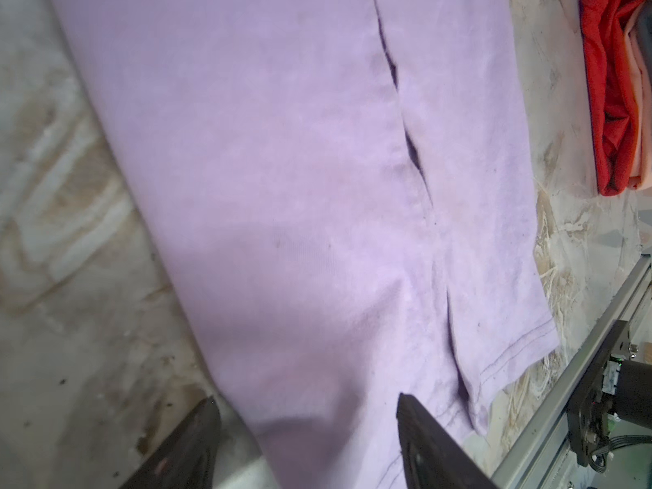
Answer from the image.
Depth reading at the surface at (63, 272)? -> 69 millimetres
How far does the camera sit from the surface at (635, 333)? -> 430 millimetres
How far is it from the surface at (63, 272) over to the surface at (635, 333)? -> 642 millimetres
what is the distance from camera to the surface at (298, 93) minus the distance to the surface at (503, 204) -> -89 millimetres
